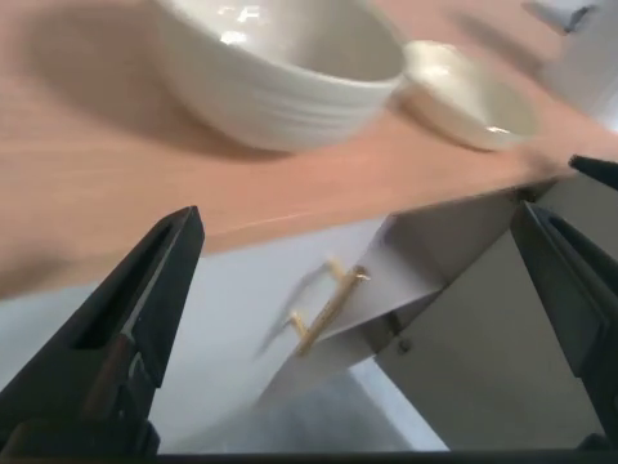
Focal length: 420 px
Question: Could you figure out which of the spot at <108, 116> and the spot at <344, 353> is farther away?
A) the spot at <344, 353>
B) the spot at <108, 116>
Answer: A) the spot at <344, 353>

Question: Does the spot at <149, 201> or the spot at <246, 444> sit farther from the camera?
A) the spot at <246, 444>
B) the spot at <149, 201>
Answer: A) the spot at <246, 444>

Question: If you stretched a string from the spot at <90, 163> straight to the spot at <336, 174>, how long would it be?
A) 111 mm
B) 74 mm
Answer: A) 111 mm

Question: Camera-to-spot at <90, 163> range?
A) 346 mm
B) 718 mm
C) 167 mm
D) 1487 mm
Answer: C) 167 mm

